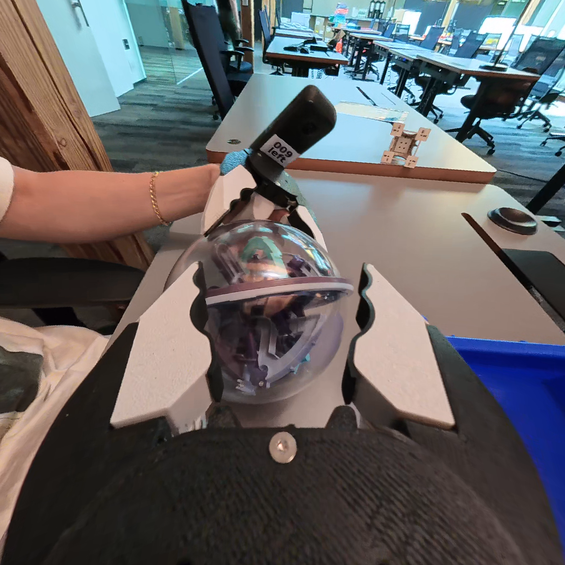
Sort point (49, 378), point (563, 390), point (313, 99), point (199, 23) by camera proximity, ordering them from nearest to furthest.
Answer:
1. point (313, 99)
2. point (563, 390)
3. point (49, 378)
4. point (199, 23)

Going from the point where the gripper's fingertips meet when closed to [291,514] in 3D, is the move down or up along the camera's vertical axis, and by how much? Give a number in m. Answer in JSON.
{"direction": "down", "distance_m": 0.055}

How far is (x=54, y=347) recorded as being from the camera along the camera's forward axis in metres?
0.348

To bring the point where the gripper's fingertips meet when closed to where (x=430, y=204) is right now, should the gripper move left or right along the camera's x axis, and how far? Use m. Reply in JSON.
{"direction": "right", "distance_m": 0.334}

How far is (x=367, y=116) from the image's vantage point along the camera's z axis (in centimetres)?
91.0

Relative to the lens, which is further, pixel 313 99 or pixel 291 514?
pixel 313 99

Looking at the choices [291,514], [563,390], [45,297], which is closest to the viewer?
[291,514]

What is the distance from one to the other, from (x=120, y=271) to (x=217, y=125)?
330.9 centimetres

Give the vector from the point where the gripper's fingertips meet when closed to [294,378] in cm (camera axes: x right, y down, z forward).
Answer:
(0.8, 8.0, 1.1)

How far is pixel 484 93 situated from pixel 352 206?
3.260m

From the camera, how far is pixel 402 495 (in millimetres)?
43

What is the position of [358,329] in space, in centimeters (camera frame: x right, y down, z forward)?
(9.8, 6.0, 30.4)

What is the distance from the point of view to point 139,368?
0.229 feet

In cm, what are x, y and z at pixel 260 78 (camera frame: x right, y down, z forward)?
(-12.3, -113.0, 131.3)

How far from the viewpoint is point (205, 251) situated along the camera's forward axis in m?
0.163

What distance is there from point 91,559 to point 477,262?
53.0 cm

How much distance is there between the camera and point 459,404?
6.1 centimetres

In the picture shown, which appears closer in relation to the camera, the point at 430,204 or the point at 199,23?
the point at 430,204

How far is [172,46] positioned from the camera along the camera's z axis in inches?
165.26

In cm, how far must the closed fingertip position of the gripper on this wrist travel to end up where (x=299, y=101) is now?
16.8

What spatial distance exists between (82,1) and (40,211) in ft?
15.243

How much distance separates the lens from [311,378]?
176 millimetres

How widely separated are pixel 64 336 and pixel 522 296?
70.5 cm

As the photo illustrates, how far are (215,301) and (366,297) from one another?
0.078 metres

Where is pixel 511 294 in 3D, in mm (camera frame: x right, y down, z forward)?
(351, 18, 364)

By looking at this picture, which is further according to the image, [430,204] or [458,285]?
[430,204]

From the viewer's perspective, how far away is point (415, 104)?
3.958m
